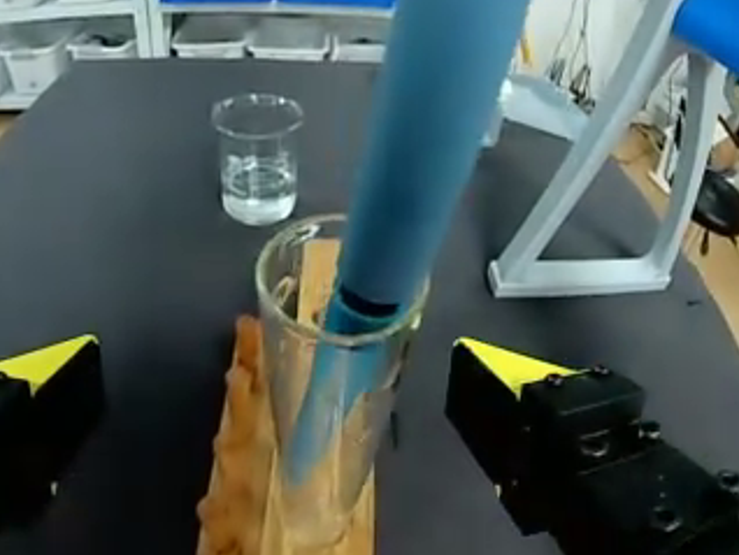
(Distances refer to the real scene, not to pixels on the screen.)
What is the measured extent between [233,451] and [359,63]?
53.4 cm

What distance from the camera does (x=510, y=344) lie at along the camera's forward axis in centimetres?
31.4

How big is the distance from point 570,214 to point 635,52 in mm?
205

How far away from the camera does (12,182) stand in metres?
0.355

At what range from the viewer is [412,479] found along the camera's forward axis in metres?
0.246

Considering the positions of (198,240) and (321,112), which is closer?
(198,240)

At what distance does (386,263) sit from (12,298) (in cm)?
32.3

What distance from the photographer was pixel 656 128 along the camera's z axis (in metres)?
2.363

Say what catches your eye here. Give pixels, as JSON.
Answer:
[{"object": "clear glass tube", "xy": [342, 502]}]

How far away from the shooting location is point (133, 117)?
1.501 feet

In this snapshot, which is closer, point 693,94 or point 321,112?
point 693,94

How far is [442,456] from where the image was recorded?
25.7 cm

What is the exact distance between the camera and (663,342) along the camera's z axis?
324 millimetres

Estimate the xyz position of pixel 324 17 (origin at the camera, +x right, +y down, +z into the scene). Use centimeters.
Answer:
(-16.6, -108.6, 184.9)

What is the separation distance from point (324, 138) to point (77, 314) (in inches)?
11.31

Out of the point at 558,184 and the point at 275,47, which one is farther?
the point at 275,47

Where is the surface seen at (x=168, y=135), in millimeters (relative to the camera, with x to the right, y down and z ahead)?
(-198, -137, 441)

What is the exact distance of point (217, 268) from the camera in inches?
13.03
